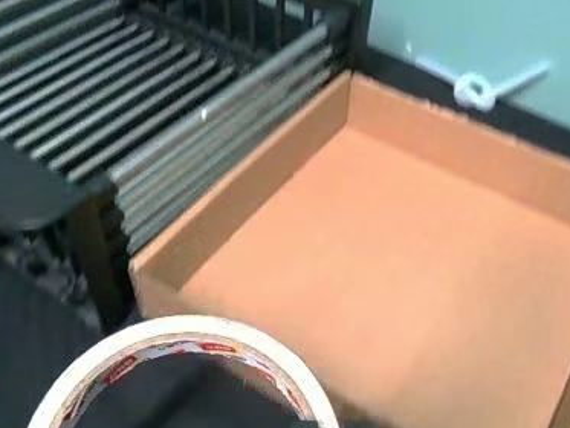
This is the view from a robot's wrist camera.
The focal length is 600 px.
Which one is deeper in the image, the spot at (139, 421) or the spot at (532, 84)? spot at (532, 84)
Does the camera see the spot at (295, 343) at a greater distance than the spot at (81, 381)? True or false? True
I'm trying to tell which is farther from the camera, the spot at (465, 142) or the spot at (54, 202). spot at (465, 142)
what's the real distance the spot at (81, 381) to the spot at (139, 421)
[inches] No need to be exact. 3
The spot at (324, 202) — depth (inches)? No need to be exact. 14
